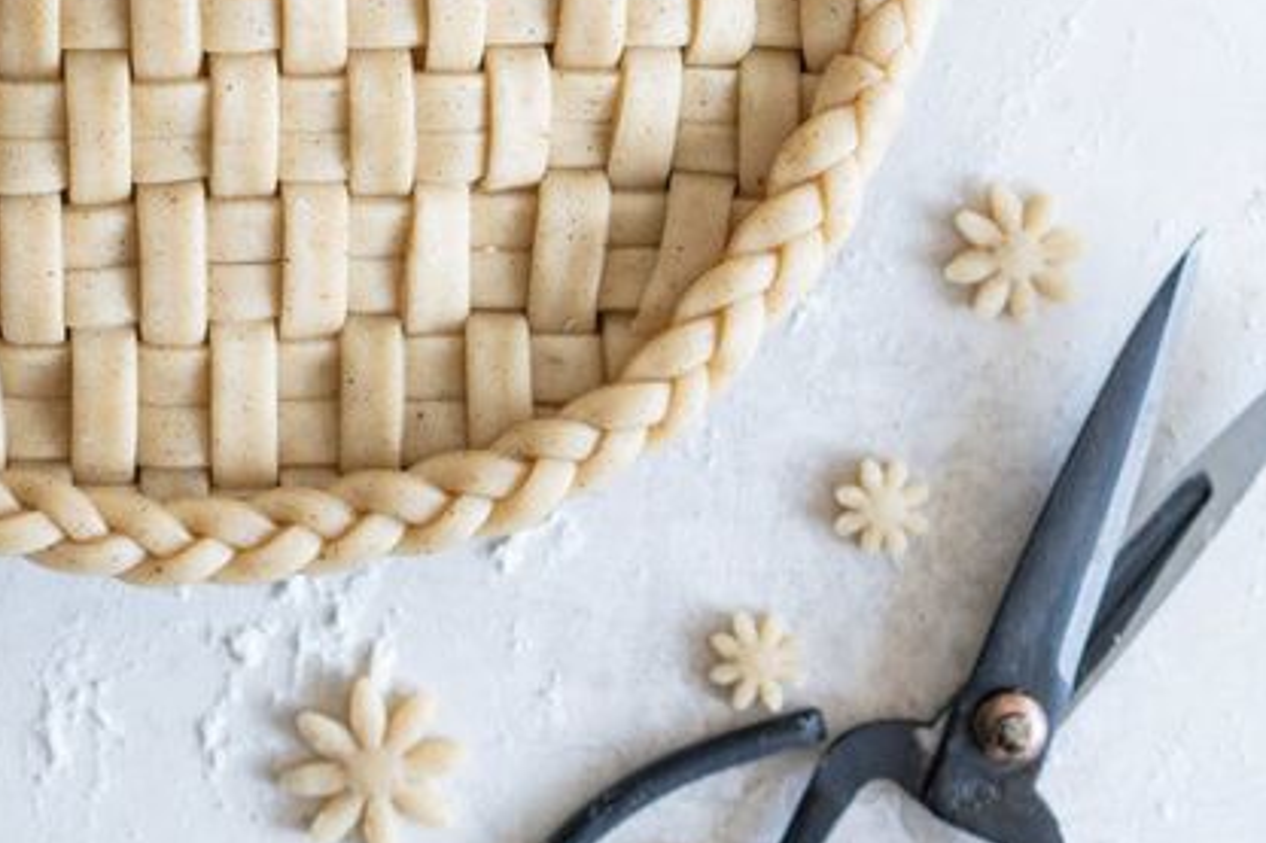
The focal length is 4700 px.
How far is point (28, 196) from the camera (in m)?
0.74
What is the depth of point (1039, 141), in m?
0.78
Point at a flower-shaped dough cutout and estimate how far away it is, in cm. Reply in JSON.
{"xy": [372, 768], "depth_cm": 77.3}
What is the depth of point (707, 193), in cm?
74.2
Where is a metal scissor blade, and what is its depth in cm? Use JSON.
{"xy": [1078, 524], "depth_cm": 74.8}
